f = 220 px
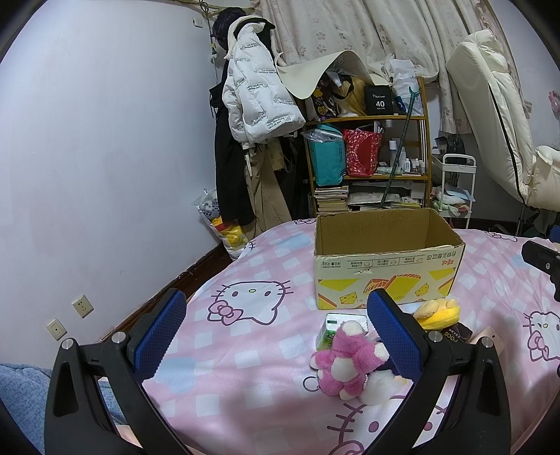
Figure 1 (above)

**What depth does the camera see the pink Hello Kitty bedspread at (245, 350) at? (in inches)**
approximately 11.4 in

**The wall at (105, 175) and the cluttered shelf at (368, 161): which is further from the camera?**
the cluttered shelf

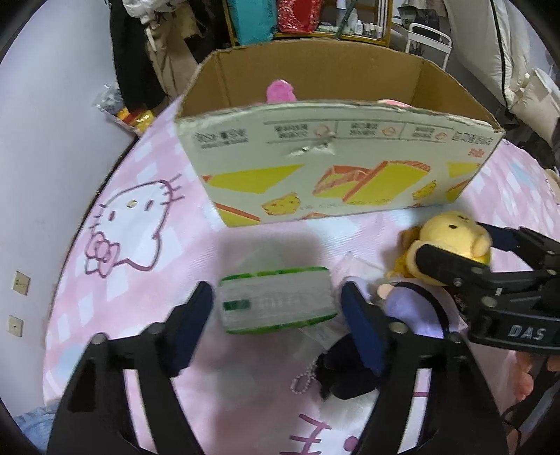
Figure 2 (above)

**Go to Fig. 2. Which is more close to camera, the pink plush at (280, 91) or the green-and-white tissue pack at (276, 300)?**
the green-and-white tissue pack

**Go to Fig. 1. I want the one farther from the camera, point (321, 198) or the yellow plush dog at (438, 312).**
point (321, 198)

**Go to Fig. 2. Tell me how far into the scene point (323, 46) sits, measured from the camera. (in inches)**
approximately 6.2 in

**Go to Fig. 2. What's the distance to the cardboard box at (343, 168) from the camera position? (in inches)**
approximately 5.0 in

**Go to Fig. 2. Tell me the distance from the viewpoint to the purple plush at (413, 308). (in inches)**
approximately 4.0 in

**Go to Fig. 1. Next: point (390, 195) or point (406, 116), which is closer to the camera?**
point (406, 116)

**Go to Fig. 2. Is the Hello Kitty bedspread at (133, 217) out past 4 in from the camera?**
yes

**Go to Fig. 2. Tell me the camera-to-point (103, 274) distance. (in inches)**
approximately 7.2 in

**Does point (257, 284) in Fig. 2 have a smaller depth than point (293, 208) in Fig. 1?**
yes

